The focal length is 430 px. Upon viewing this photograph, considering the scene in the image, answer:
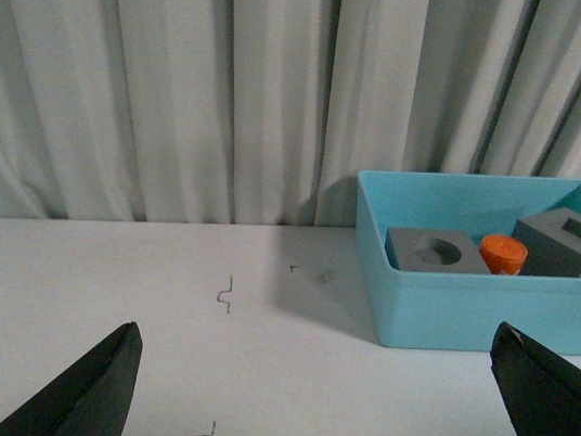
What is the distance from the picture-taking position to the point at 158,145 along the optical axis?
1.907 feet

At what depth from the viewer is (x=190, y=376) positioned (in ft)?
1.347

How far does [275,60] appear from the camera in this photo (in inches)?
20.71

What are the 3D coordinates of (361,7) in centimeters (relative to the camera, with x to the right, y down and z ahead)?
(7.9, -23.6, 49.7)

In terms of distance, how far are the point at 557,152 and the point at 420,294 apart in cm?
35.5

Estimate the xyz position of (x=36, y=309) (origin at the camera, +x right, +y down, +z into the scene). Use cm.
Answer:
(-29.6, 10.7, 48.3)

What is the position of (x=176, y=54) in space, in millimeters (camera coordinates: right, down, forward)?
(-138, -196, 521)

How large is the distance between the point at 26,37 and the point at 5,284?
0.300 m

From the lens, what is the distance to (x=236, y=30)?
51.2 centimetres

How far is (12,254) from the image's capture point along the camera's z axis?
1.858 feet

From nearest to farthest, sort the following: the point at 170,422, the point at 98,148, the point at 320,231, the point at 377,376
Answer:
the point at 170,422, the point at 377,376, the point at 98,148, the point at 320,231

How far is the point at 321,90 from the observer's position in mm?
558

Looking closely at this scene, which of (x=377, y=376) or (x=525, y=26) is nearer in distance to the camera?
(x=377, y=376)

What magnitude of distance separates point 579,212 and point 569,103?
0.474 ft

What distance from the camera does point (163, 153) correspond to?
58.8 cm

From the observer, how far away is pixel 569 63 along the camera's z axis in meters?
0.538

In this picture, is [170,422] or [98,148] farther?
[98,148]

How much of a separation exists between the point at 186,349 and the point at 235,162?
27.0 cm

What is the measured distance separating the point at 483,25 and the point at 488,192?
214 mm

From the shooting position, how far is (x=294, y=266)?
1.882 feet

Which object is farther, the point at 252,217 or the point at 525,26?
the point at 252,217

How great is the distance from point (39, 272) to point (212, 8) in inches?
15.40

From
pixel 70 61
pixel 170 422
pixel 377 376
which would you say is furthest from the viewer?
pixel 70 61
